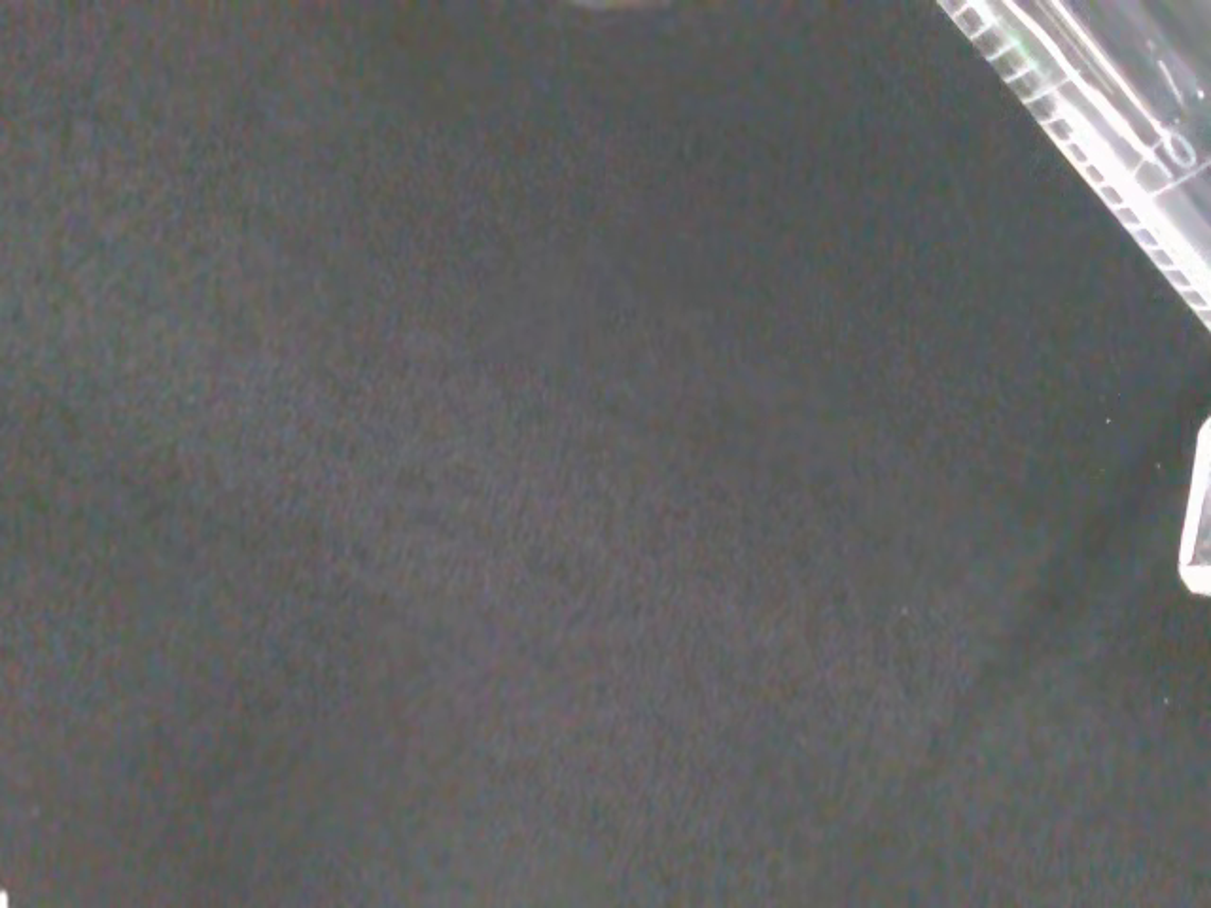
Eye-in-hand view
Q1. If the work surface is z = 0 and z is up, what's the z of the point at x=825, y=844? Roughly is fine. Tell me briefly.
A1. It's 0 in up.

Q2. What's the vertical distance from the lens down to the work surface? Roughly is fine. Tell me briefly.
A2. It's 11 in up.

